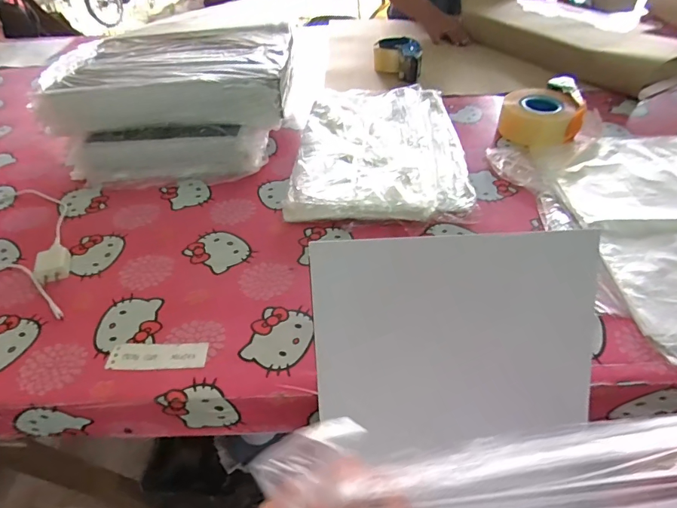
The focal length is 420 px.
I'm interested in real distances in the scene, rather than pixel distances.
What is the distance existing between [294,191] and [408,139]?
211 millimetres

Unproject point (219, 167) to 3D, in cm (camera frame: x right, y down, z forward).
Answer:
(-19.0, -13.8, 67.7)

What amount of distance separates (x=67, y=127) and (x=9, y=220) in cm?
17.2

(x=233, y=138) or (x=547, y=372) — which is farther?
(x=233, y=138)

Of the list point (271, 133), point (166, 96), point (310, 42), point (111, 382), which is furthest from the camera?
point (310, 42)

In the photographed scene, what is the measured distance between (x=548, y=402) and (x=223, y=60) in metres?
0.693

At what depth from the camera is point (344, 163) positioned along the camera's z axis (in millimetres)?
655

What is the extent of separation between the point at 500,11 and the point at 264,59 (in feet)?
2.699

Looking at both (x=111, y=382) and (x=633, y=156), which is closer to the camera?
(x=111, y=382)

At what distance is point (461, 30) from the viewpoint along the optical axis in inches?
43.66

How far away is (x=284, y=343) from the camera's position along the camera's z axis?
467 millimetres

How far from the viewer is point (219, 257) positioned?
0.568 meters

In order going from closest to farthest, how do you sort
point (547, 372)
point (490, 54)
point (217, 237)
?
point (547, 372), point (217, 237), point (490, 54)

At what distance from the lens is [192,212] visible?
0.639 meters

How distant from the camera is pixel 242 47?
30.03 inches

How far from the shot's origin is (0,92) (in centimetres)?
100.6

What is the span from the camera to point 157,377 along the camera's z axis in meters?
0.444

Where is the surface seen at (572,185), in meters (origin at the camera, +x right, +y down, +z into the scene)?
(0.354, -0.104, 0.640)

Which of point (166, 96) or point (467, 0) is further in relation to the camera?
point (467, 0)

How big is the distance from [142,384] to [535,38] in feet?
3.623

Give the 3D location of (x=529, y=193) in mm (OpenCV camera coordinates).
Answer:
(284, -90, 630)

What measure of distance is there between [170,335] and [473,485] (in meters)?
0.393

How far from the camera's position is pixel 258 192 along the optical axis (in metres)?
0.669
